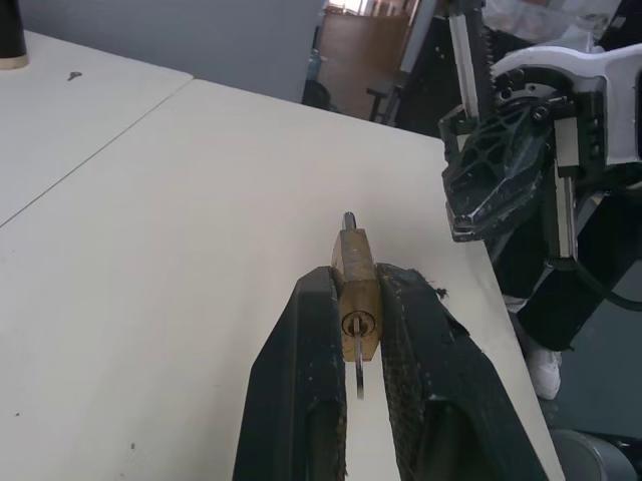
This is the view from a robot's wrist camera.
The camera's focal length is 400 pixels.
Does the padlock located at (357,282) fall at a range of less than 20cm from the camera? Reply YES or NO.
YES
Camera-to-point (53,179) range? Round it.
31cm
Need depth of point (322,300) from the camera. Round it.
8cm
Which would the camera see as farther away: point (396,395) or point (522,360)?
Point (522,360)
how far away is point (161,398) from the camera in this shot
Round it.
20cm
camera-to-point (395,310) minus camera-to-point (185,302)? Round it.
-17cm
